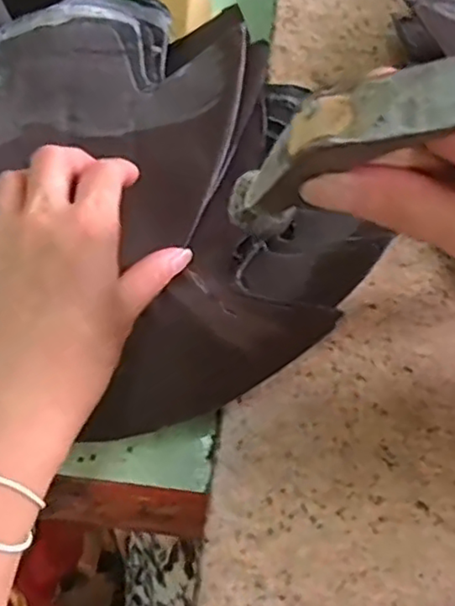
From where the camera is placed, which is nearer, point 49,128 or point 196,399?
point 196,399

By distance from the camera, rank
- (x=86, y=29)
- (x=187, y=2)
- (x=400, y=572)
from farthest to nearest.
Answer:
(x=187, y=2), (x=86, y=29), (x=400, y=572)

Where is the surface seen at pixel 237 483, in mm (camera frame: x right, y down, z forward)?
(4, 80, 287)

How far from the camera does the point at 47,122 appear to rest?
1.092ft

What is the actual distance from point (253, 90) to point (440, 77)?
163 millimetres

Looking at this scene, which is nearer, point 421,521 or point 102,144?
point 421,521

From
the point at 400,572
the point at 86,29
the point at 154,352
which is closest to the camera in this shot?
the point at 400,572

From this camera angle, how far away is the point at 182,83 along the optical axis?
1.070 ft

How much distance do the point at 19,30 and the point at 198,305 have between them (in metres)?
0.191

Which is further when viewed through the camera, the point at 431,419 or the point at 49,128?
the point at 49,128

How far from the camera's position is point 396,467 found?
29.1 cm

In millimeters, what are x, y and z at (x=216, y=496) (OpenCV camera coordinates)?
(-5, 85, 286)

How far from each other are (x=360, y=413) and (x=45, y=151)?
190 millimetres

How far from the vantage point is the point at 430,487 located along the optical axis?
28.9cm

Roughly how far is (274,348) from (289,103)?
0.140 meters

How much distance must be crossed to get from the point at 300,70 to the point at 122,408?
222 millimetres

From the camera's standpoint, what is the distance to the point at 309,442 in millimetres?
293

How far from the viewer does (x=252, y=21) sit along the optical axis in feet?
1.416

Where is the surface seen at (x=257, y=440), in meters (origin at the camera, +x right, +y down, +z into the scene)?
(0.013, 0.062, 0.294)

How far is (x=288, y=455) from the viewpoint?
0.957 ft

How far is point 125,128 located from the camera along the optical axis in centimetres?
33.0

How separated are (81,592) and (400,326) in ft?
2.497

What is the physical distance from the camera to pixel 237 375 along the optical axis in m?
0.294
